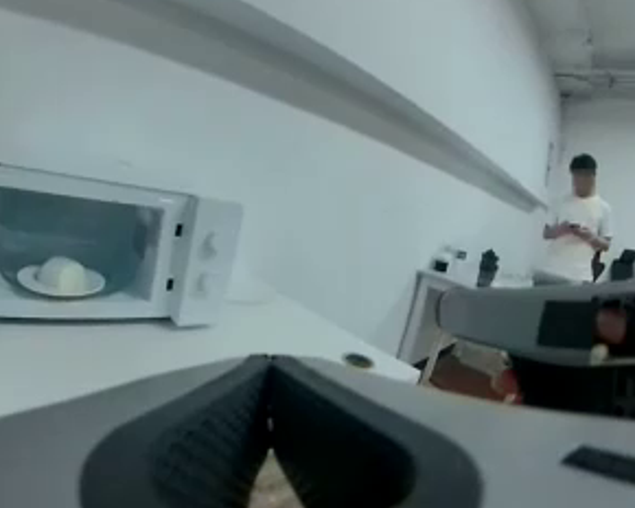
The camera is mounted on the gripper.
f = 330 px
Query: What's the distance to pixel column 419, row 136 from the camera position in m? Round it. Number only.
Result: 1.5
Query: Point to the person, then give the depth in m.
Result: column 579, row 217, 2.0 m
Query: In this picture, how far from the camera is pixel column 489, row 213 in m? Round it. Number only.
Result: 2.4
Query: Does pixel column 436, row 176 appear deeper in the image than the plate?
Result: Yes.
